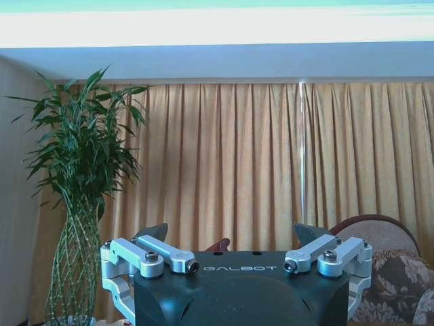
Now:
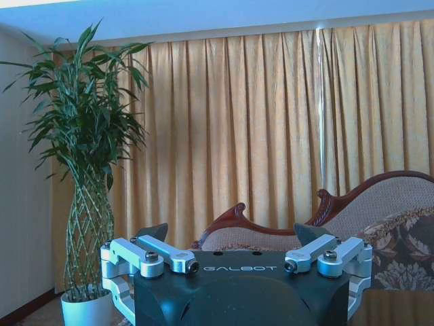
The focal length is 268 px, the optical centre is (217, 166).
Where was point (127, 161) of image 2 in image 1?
[119, 192]
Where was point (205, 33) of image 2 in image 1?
[200, 80]
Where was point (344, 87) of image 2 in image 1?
[323, 135]
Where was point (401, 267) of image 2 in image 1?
[371, 306]
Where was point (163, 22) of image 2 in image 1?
[163, 68]
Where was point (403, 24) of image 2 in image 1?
[373, 85]
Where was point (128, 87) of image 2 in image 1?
[126, 124]
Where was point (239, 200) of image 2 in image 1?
[224, 236]
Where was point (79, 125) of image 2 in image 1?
[79, 157]
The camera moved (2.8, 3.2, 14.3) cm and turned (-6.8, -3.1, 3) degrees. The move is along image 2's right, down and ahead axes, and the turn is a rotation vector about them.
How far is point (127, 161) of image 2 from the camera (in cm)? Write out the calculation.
Match in image 1: (119, 192)
Lens distortion: small
With the camera's turn undone = (119, 192) rotated by (6.8, 3.1, -3) degrees = (136, 165)
Parallax in x = 136 - 127 = 9 px, too small to triangulate
Depth: about 241.9 cm
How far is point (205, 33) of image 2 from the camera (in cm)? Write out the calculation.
Match in image 1: (200, 80)
Lens distortion: small
With the camera's turn undone = (200, 80) rotated by (6.8, 3.1, -3) degrees = (209, 44)
Parallax in y = 44 - 33 = 11 px
Pixels from centre = 44 - 166 = -122 px
Depth = (focal length * move down - pixels from centre * move ahead) / parallax = (268 * 3.2 - (-122) * 14.3) / 11 = (857.6 - (-1744.6)) / 11 = 2602.2 / 11 = 236.6 cm
